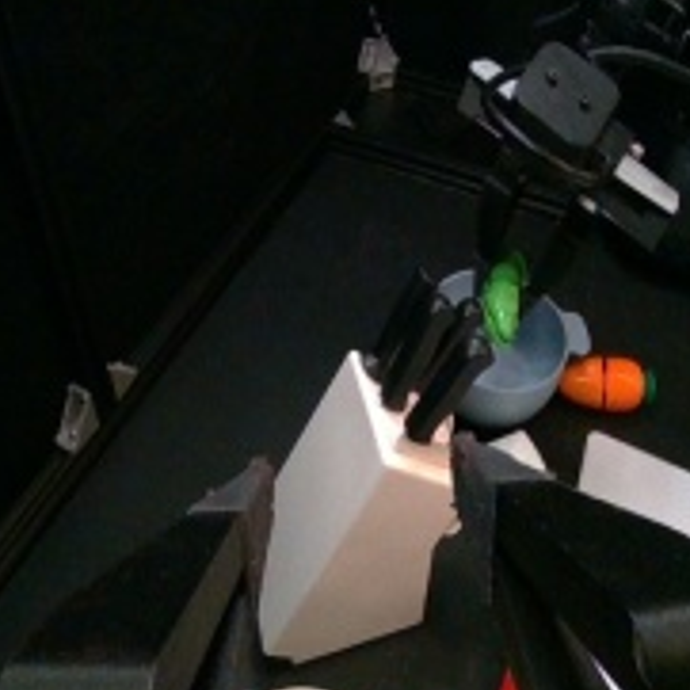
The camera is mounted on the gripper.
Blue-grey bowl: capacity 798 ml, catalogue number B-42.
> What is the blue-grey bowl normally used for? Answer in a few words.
Holding or mixing food
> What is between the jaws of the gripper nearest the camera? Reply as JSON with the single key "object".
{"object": "knife block"}
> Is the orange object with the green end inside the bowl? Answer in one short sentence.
No, the orange object is outside the bowl.
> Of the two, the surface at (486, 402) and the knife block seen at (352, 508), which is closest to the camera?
the knife block seen at (352, 508)
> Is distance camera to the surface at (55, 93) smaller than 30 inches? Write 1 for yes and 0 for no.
1
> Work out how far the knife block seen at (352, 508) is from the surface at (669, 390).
~15.1 inches
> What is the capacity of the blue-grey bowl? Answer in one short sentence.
The bowl's capacity is 798 ml.
